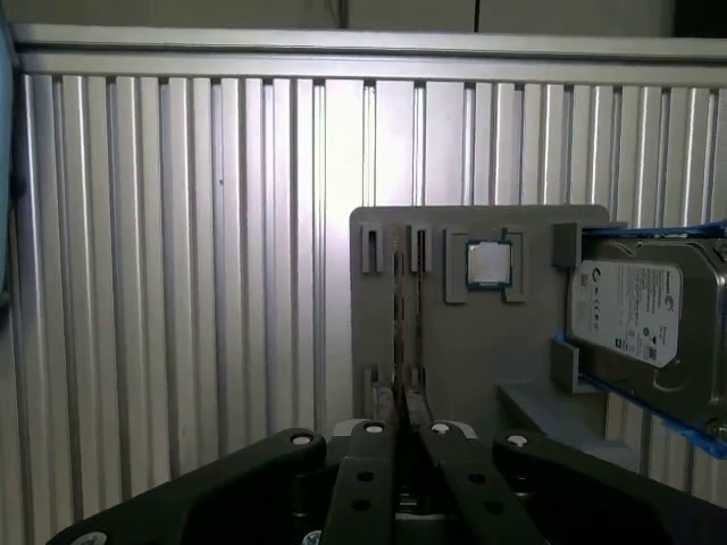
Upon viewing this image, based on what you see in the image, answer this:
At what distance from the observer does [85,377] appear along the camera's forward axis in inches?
14.01

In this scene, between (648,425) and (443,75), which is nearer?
(443,75)

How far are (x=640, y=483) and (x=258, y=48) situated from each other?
14.10 inches

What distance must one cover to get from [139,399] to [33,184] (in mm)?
186

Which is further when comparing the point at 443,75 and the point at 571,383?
the point at 443,75

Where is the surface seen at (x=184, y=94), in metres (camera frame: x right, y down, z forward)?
(-0.138, -0.141, 0.342)

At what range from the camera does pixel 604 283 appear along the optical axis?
300mm

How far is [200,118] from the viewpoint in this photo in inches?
13.53

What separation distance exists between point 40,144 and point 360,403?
1.047 feet

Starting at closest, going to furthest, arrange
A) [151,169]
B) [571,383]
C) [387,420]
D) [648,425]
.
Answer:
[387,420], [571,383], [151,169], [648,425]

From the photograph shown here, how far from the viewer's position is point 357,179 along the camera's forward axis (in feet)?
1.150

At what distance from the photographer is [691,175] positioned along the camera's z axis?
14.16 inches

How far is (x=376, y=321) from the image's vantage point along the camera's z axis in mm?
351

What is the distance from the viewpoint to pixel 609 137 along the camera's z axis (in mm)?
354

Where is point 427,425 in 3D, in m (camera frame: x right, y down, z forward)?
(0.018, 0.041, 0.126)

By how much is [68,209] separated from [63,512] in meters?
0.247

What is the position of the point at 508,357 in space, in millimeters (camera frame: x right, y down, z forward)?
(115, 63, 357)

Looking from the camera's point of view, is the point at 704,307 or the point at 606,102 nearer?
the point at 704,307

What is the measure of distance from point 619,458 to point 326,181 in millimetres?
262

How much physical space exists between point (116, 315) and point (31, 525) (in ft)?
0.626

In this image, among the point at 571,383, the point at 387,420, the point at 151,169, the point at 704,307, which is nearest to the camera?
the point at 387,420

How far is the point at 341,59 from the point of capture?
343 mm

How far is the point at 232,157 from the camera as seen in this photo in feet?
1.137
